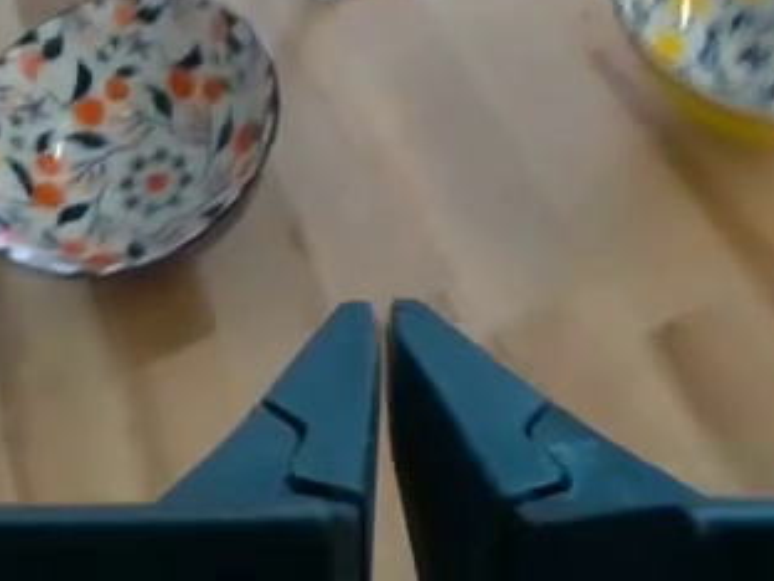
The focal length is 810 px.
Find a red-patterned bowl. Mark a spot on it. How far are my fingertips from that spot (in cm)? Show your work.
Where the fingertips would meet: at (389, 332), depth ≈ 10.9 cm
Red-patterned bowl: at (117, 130), depth ≈ 33.4 cm
Ahead = object depth - fingertip depth = 33.4 - 10.9 = 22.5 cm
Right of the fingertips ≈ -9.1 cm
Down from the fingertips ≈ -4.5 cm
Straight-line distance = sqrt(ahead^2 + right^2 + down^2) = sqrt(22.5^2 + (-9.1)^2 + (-4.5)^2) = 24.7 cm
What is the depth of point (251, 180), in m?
0.275
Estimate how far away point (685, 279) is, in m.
0.281
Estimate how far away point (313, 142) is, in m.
0.333
